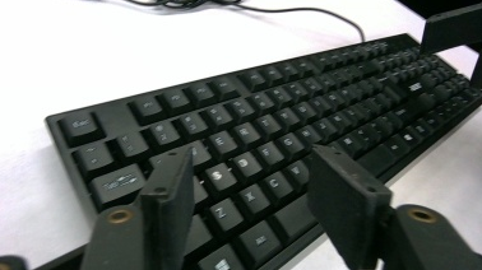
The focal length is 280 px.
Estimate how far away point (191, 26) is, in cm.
27.2
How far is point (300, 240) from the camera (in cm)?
14.7
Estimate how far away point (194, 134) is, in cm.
16.2
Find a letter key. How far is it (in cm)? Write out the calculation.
Pixel: (249, 163)
Edges: (240, 156), (252, 181)
Size in the image = sqrt((252 - 240)^2 + (181 - 156)^2) = 28 px
Real size ≈ 1.6 cm
Depth = focal length * real size / size in the image = 280 * 1.6 / 28 = 16.0 cm
